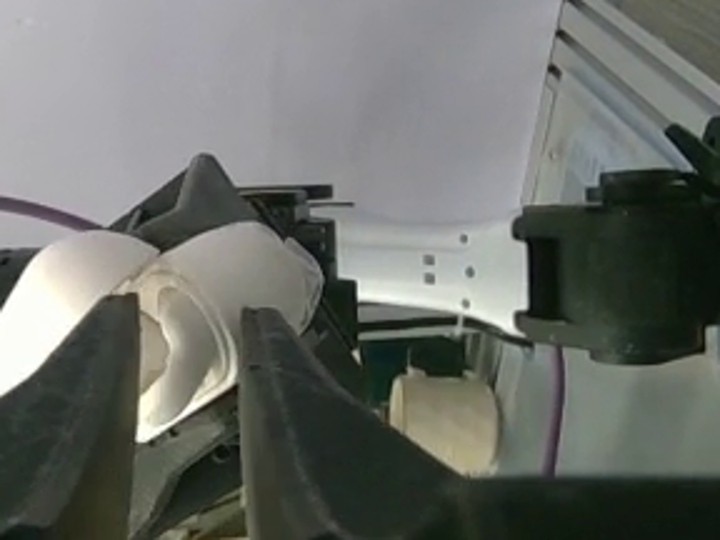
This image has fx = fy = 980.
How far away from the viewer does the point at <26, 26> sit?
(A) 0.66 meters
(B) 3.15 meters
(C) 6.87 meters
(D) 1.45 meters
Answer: A
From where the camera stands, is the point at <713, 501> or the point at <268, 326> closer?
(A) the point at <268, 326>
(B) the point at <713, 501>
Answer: B
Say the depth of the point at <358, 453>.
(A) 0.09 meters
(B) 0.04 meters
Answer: A
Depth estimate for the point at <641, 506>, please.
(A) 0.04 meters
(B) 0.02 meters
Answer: A
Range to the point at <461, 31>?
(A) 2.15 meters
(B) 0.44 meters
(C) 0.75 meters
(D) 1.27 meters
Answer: C
